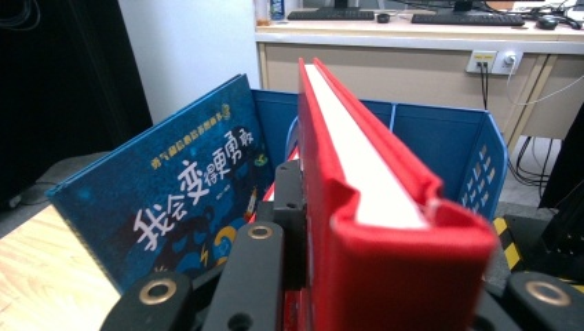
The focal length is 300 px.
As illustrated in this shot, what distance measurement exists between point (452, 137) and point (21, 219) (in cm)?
191.0

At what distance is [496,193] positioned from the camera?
218 millimetres

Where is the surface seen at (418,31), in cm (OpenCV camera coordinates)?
(53.3, -56.4, 124.7)

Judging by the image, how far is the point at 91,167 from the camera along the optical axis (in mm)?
179

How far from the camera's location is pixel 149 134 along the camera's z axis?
21.4cm

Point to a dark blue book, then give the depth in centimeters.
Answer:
(165, 200), 23.2 centimeters

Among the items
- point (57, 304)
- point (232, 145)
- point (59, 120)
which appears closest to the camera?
point (232, 145)

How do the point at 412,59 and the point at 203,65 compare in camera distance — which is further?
the point at 203,65

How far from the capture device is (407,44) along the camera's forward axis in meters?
1.24

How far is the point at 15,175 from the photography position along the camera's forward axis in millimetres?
1419

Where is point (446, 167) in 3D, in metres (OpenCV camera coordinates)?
(0.163, 0.002, 0.312)

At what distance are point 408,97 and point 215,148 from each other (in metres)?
1.28

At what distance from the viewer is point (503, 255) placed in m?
1.19

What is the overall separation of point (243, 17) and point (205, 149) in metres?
1.31

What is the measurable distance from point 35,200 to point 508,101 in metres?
2.35

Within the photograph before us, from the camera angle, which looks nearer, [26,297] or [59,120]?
[26,297]

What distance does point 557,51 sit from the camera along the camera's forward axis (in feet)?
3.62

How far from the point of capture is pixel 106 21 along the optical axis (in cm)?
129.0
